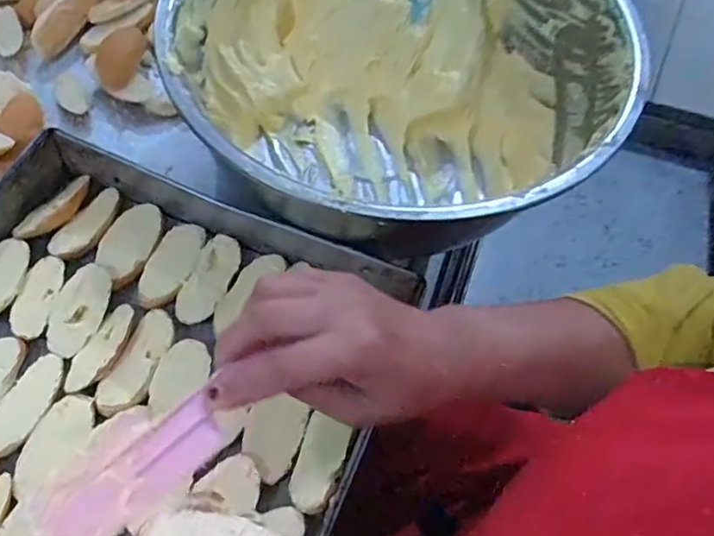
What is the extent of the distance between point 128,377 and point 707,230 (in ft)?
3.630

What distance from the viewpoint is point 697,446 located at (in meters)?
0.273

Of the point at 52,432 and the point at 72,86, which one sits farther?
the point at 72,86

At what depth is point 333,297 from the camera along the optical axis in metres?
0.312

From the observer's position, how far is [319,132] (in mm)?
644

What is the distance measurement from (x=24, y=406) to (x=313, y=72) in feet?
1.394

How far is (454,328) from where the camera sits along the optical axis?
1.134 ft

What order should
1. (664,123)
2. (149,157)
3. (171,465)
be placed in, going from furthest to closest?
(664,123)
(149,157)
(171,465)

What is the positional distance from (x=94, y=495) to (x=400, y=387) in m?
0.154

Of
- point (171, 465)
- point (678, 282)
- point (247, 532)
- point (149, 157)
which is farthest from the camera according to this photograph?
point (149, 157)

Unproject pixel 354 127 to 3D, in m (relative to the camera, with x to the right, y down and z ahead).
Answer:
(-0.007, -0.144, 0.655)

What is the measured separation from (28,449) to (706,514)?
42.0 centimetres

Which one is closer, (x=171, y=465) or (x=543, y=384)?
(x=171, y=465)

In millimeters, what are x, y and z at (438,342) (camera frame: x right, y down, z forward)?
(39, 39, 329)

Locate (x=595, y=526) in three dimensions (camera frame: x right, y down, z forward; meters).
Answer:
(0.097, 0.108, 0.275)

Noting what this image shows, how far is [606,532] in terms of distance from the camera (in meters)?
0.269

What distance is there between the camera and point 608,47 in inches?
22.86

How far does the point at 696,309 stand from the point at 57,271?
468 millimetres

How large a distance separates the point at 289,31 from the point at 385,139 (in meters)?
0.150

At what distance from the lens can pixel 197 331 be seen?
0.505 meters

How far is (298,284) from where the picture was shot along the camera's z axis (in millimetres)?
318

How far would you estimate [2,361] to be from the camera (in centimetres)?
45.8

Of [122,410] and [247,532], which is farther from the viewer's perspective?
[122,410]
